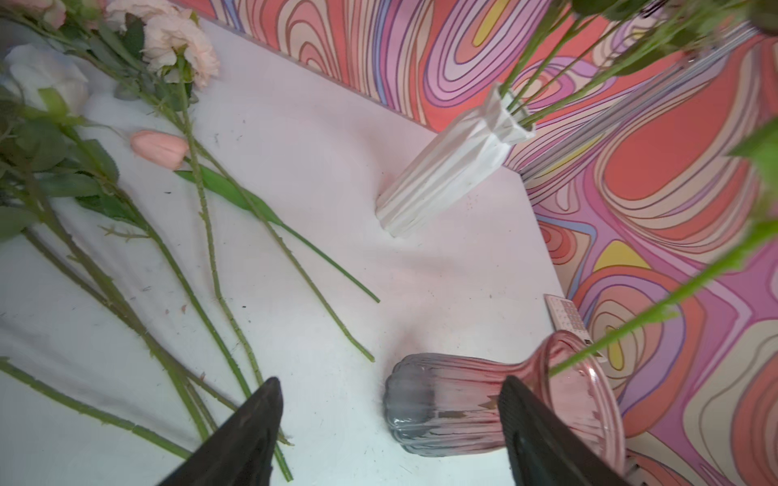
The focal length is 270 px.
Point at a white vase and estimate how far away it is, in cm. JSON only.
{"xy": [468, 150], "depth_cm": 31.5}
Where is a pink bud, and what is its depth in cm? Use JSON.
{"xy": [163, 149], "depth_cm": 28.1}
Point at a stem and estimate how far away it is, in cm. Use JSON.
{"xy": [85, 409], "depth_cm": 20.5}
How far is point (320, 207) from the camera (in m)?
0.395
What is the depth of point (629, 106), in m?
0.695
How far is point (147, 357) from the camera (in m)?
0.236
